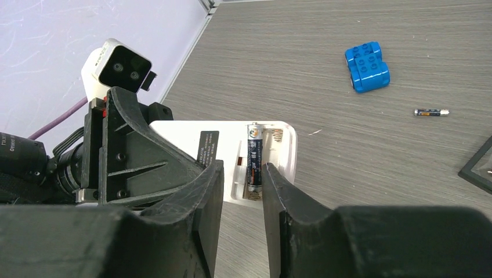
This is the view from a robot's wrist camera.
the black rectangle near [209, 136] lateral offset relative to the gripper:
2.4 cm to the left
jaw tip to the battery near [255, 134] distance:
2.2 cm
remaining stroke from the jaw tips to the black rectangle near [209, 136]:
3.2 cm
